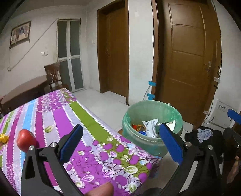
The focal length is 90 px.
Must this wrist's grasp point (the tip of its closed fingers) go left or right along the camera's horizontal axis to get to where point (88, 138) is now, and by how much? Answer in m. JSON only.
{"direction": "left", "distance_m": 0.093}

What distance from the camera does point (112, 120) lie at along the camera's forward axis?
4.610ft

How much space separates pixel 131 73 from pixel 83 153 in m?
1.43

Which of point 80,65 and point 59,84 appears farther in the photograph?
point 80,65

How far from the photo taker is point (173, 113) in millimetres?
378

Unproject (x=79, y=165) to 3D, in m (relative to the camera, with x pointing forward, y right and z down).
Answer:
(0.157, -0.096, 0.150)

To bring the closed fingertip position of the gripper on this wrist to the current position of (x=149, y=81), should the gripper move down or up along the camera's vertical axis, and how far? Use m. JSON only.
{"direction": "up", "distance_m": 0.300}

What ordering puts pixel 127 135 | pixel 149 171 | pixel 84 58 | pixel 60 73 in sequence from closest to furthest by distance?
1. pixel 149 171
2. pixel 127 135
3. pixel 60 73
4. pixel 84 58

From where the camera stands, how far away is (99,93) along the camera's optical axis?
231.8cm

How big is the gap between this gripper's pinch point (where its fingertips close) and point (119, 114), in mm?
1434

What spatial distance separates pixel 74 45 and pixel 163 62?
7.141 ft

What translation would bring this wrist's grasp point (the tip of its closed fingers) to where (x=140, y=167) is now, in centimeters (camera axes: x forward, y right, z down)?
(2.8, 4.2, 11.1)

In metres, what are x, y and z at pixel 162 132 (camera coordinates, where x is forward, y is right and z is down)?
(0.100, 0.050, 0.039)

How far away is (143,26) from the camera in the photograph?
986 mm

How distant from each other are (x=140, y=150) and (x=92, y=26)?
8.275 ft

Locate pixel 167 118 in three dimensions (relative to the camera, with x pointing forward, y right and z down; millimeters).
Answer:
(410, 229, 90)

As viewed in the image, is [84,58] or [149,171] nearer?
[149,171]

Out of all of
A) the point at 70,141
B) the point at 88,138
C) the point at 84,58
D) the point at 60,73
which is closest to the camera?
the point at 70,141

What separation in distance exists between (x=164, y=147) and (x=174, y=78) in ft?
4.09

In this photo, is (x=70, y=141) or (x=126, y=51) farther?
(x=126, y=51)

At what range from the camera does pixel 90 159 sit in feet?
0.58

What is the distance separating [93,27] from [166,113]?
2.40 m

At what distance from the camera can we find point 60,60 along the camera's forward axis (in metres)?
1.79

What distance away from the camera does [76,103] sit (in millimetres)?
414

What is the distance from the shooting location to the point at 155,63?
1125 millimetres

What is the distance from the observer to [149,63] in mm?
1199

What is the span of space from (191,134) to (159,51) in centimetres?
123.5
